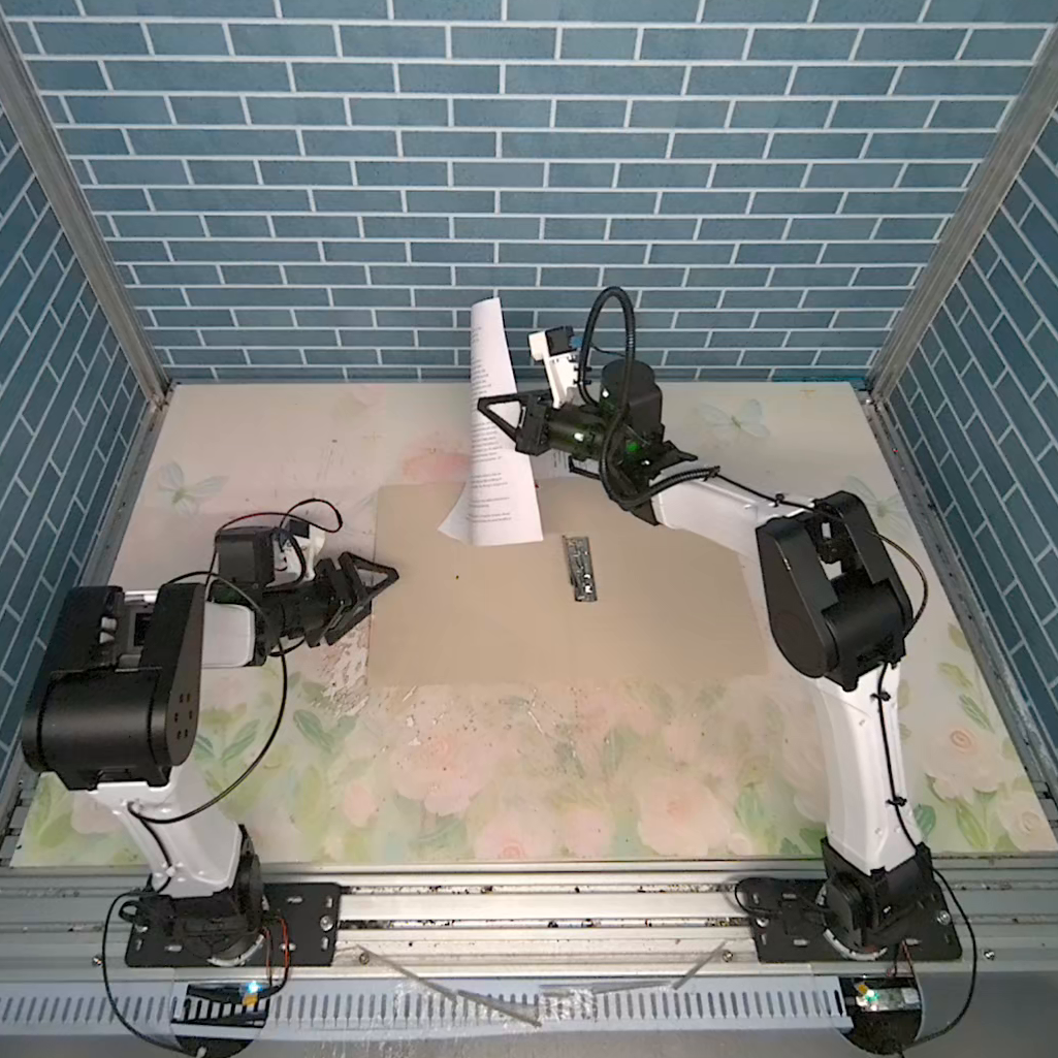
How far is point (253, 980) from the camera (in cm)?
73.1
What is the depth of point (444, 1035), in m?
0.696
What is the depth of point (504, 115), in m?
0.932
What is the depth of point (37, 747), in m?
0.482
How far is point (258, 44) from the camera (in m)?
0.874
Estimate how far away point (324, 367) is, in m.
1.268
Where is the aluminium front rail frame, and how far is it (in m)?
(425, 965), 0.740 m
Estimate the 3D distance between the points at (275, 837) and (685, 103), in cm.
96.3
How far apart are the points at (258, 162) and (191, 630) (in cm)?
67.7
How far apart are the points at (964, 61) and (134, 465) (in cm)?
125.4
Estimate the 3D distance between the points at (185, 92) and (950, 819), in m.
1.203
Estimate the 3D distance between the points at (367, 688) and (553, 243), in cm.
64.6
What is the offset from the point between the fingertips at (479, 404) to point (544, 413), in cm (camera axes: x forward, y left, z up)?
-8.3, -7.4, -1.6
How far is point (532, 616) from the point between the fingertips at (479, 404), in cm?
27.4
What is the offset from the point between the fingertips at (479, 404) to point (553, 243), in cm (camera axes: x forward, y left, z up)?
13.9, -10.3, 23.6
